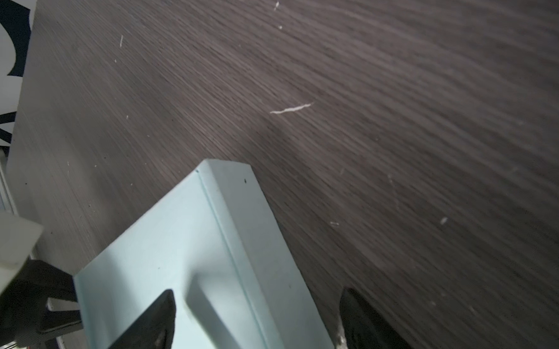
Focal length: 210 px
Q1. For this image, determine the depth of pixel (34, 278). (in mm) A rough figure will do.
A1. 134 millimeters

Q2. distance from camera to the box at (166, 266), in mm? A rough figure will do.
A2. 100 millimeters

Q3. How far away does pixel (272, 38) sit from the point where this was shot, in mm? A rough figure will do.
A3. 124 millimeters

Q4. i need the depth for pixel (333, 122)
(in mm) A rough figure will do.
A4. 110 millimeters

Q5. How much is the distance from pixel (496, 229) to the box at (166, 266), in mm? A rough figure will do.
A5. 138 millimeters

Q6. Tell me how far into the scene pixel (252, 305) sits, measured from the camera. (in mm) A rough figure will do.
A6. 80 millimeters

Q7. Tell me the distance from the camera to pixel (496, 229). (in mm) A rough figure will do.
A7. 86 millimeters

